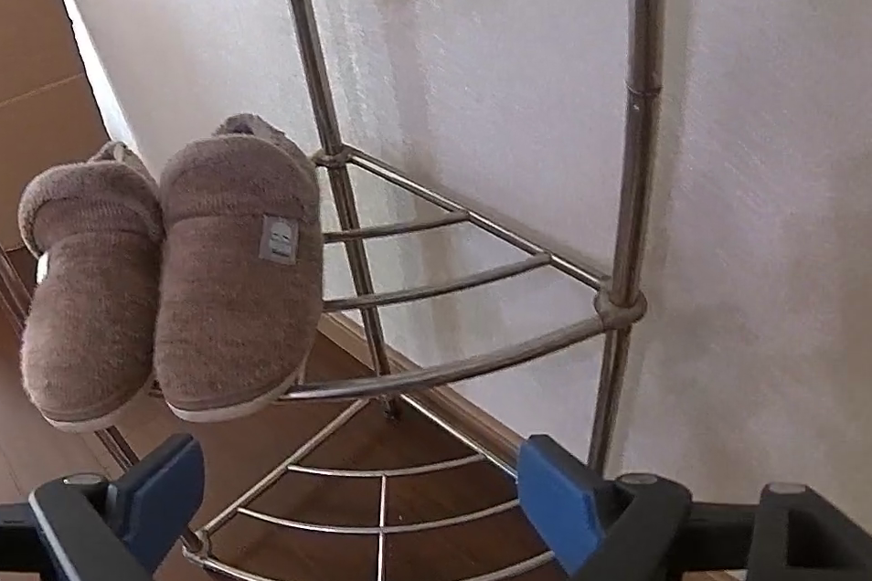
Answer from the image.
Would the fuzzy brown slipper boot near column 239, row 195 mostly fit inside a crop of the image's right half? No
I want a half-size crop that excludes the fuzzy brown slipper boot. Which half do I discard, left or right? Left
